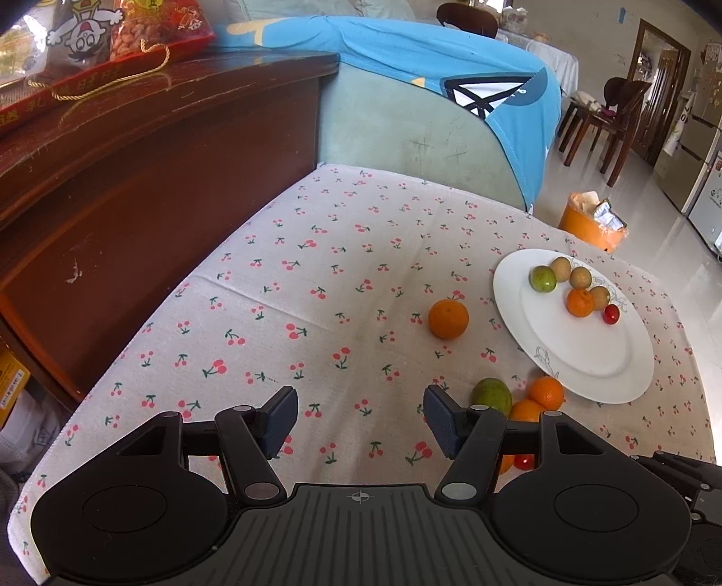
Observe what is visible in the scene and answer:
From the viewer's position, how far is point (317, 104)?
40.3cm

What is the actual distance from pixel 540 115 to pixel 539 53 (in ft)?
7.161

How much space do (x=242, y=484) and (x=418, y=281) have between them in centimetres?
26.5

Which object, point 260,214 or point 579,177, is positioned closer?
point 260,214

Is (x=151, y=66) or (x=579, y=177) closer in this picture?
(x=151, y=66)

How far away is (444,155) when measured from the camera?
1.341ft

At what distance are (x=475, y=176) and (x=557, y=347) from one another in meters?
0.260

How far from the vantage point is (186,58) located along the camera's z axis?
0.323 meters

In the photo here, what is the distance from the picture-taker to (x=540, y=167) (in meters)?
0.375

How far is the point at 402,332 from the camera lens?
26.5 cm

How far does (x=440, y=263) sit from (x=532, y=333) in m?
0.116

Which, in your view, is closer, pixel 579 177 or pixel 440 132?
pixel 440 132

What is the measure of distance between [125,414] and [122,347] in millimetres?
74

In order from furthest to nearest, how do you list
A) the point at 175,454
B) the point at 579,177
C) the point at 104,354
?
1. the point at 579,177
2. the point at 104,354
3. the point at 175,454

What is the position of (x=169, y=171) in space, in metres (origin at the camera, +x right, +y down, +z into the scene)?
(-0.155, -0.113, 0.222)

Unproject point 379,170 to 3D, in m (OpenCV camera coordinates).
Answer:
(0.024, -0.202, 0.450)

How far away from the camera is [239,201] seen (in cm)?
32.7

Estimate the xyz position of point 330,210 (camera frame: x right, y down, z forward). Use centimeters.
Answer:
(-3.6, -11.7, 37.4)

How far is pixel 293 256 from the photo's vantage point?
1.020ft

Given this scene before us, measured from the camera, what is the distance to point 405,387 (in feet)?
0.765

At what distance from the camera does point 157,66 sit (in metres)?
0.277

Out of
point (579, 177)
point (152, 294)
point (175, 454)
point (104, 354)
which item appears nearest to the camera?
point (175, 454)

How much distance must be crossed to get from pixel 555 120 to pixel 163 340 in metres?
0.496
